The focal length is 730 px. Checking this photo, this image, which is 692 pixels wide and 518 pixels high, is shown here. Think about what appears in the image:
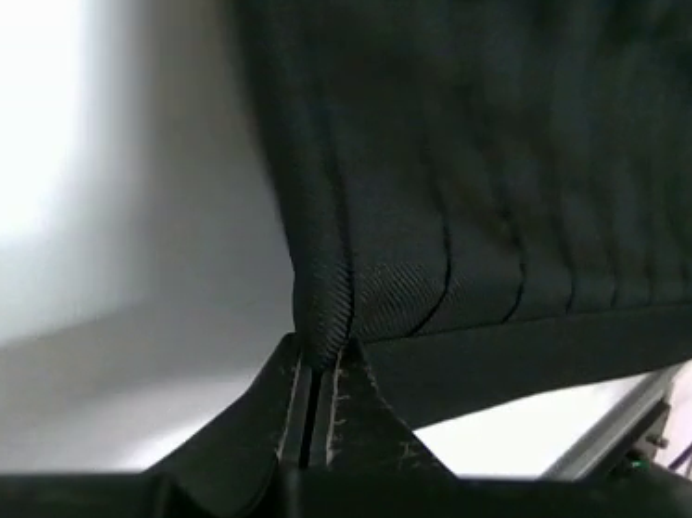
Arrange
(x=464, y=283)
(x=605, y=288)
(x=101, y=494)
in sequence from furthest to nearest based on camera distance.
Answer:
1. (x=605, y=288)
2. (x=464, y=283)
3. (x=101, y=494)

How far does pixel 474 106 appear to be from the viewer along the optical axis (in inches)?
9.18

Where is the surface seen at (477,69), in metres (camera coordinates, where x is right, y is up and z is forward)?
(0.042, 0.060, 0.231)

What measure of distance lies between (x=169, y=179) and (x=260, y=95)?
33 millimetres

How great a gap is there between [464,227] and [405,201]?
29 millimetres

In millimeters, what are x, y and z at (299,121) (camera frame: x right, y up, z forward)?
(-11, 32, 171)

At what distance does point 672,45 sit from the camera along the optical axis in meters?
0.322

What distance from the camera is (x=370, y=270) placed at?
7.25 inches

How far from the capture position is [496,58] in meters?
0.237

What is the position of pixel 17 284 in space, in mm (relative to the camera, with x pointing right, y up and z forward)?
(-73, -6, 161)

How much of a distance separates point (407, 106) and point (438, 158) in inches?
0.77

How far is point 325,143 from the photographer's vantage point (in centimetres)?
18.0

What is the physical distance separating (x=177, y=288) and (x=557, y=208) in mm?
151

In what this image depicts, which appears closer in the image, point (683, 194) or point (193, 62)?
point (193, 62)

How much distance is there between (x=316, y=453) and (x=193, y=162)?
11.6 cm

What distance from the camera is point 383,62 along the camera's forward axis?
0.199 m

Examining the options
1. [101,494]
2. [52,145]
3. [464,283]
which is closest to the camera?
[101,494]

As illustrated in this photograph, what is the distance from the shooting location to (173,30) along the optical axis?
16.9 centimetres

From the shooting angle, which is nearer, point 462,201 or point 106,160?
point 106,160

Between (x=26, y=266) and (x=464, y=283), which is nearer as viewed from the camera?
(x=26, y=266)

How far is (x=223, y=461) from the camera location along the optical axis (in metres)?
0.084

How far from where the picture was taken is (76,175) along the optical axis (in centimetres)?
16.4

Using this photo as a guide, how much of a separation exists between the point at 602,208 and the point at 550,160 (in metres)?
0.047
